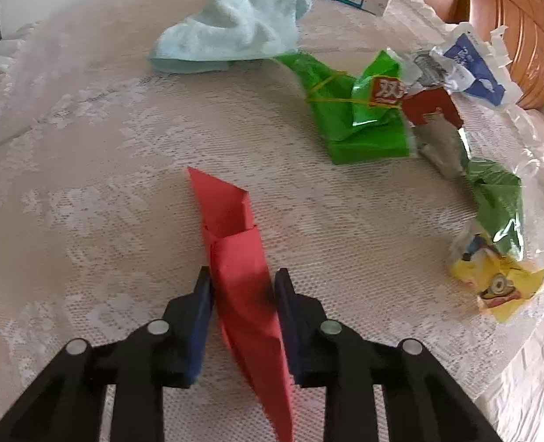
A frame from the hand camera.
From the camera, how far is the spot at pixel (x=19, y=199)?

12.6cm or so.

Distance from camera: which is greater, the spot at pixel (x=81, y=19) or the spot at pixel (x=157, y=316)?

It's the spot at pixel (x=81, y=19).

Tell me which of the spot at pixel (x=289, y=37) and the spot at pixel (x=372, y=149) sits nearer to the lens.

It looks like the spot at pixel (x=372, y=149) is nearer.

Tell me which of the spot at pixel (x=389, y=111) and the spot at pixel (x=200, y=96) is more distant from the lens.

The spot at pixel (x=200, y=96), it's more distant.

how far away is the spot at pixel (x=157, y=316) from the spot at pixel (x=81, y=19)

approx 36.8cm

